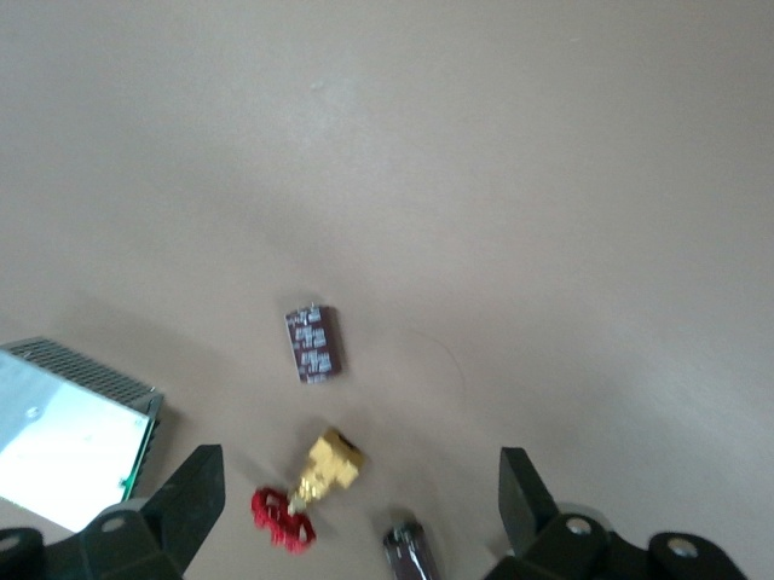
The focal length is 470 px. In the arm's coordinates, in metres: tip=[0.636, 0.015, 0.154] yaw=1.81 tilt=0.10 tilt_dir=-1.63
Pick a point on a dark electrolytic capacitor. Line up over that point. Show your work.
Dark electrolytic capacitor: at (409, 556)
Where the gripper would land: (399, 371)
Error right in the picture ≈ 0.006 m
Error up in the picture ≈ -0.121 m
Picture right, in the arm's axes = (cos(yaw), sin(yaw)) = (cos(1.81), sin(1.81)) = (-0.237, 0.972)
Picture up, in the arm's axes = (-sin(yaw), cos(yaw)) = (-0.972, -0.237)
Move = error right × picture right + error up × picture up = 0.006 × (-0.237, 0.972) + (-0.121) × (-0.972, -0.237) = (0.116, 0.035) m
New position = tip + move = (0.636, 0.015) + (0.116, 0.035) = (0.752, 0.050) m
Length of the move = √(0.116² + 0.035²) = 0.121 m
Lined up before moving (within 0.02 m)? 0.121 ≥ 0.02, so no
